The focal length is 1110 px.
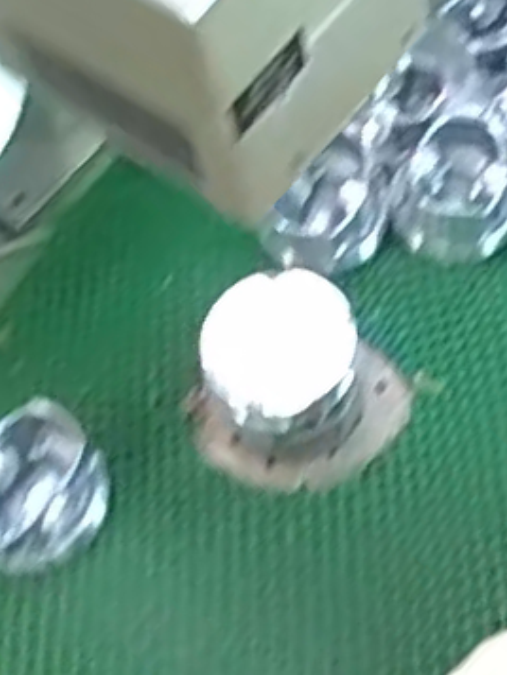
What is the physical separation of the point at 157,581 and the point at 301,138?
13.54 inches

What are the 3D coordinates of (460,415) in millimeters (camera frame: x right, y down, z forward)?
(119, 45, 625)

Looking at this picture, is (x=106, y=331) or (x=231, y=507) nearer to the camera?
(x=231, y=507)

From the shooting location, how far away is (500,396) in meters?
0.625

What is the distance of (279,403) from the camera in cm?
57.7

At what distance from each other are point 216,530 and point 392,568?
3.99 inches

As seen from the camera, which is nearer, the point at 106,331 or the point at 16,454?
the point at 16,454

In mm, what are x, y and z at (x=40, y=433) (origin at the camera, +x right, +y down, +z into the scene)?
(-119, 55, 637)

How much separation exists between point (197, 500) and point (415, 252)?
199 millimetres

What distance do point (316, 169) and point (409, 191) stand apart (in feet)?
0.211

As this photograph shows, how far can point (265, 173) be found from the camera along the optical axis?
0.336m

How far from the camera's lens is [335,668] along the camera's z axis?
57.7 cm

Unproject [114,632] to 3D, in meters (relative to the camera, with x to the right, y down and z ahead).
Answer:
(-0.075, 0.161, 0.608)

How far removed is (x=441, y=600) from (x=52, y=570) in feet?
0.716

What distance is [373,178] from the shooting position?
67.7cm

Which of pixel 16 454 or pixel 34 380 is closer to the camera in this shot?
pixel 16 454

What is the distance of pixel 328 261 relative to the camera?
66.4cm

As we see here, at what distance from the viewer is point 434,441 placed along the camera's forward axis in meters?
0.621

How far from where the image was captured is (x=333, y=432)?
2.095ft

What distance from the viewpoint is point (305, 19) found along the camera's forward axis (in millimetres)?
306

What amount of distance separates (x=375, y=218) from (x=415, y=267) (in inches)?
1.52
